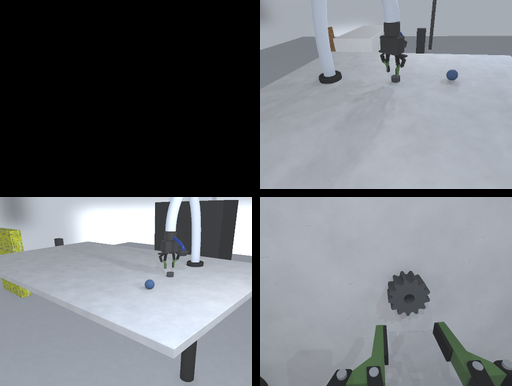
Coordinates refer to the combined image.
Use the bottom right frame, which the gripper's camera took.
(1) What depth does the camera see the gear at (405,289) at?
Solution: roughly 10 centimeters
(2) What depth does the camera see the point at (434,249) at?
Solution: roughly 11 centimeters
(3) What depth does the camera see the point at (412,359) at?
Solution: roughly 18 centimeters
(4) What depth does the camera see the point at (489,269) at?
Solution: roughly 12 centimeters
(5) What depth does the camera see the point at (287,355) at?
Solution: roughly 16 centimeters
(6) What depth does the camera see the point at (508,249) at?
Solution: roughly 11 centimeters
